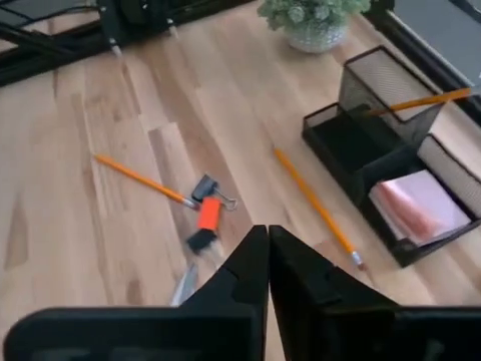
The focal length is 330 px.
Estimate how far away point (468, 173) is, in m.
0.33
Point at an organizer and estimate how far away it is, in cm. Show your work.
Pixel: (371, 149)
Edge pixels: (343, 81), (460, 235)
Size in pixels = √((460 − 343)² + (235 − 81)²) = 193 px
Physical size ≈ 21.3 cm
Distance = focal length × physical size ÷ size in pixels = 330 × 21.3 ÷ 193 = 36.4 cm
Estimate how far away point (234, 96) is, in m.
0.49
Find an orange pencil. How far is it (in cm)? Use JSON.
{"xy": [307, 191], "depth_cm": 39.4}
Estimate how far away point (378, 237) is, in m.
0.36
